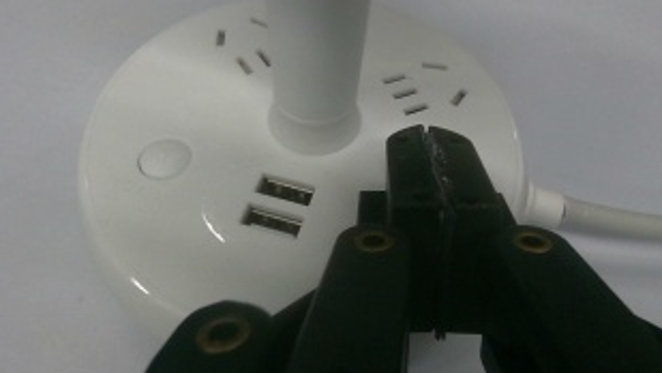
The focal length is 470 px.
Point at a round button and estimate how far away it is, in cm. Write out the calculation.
Pixel: (163, 157)
Opposite edges: (154, 178), (173, 142)
Span in the image = √((173 - 154)² + (178 - 142)²) = 41 px
Actual span ≈ 1.0 cm
Depth = focal length · actual span / span in the image = 470 · 1.0 / 41 = 11.5 cm
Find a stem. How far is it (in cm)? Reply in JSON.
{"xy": [316, 7], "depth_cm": 8.8}
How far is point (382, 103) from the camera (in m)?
0.132
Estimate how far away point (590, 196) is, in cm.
16.2
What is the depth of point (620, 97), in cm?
19.4
